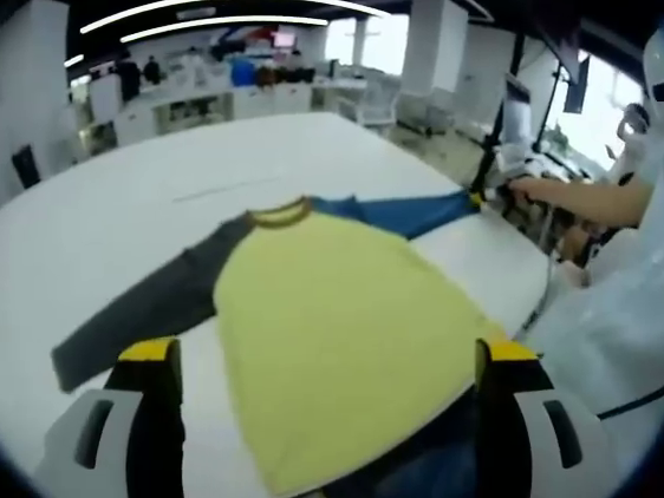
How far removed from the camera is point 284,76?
2.04 m

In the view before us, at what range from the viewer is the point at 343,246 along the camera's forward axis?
0.42m

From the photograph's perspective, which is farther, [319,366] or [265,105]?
[265,105]

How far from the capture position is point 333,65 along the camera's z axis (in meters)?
2.82

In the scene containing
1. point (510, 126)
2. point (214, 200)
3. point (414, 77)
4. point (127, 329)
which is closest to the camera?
point (127, 329)

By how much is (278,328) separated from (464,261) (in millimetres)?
349

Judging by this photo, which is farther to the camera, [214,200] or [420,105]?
[420,105]

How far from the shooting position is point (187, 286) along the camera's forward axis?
325mm

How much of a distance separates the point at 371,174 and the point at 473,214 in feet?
0.95

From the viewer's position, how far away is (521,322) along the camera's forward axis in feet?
1.06

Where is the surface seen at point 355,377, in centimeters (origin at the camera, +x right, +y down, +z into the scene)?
(2.7, 14.8, 26.3)

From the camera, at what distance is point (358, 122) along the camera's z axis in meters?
2.04

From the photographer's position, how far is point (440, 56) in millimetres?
2789

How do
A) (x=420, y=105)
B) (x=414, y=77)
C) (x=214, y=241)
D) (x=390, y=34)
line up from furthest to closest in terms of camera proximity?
(x=390, y=34) → (x=414, y=77) → (x=420, y=105) → (x=214, y=241)

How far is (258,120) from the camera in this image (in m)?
0.95

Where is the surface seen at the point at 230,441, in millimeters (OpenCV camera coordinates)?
(-102, 203, 187)

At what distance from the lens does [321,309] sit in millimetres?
329

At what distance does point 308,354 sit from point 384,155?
2.236 feet

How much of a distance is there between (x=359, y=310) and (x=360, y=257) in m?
0.10

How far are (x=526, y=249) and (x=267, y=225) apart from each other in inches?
23.20

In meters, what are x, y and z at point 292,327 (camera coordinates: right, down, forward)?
(-0.049, 0.099, 0.304)

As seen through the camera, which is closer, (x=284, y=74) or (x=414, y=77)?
(x=284, y=74)

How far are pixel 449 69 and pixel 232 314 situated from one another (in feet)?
14.92
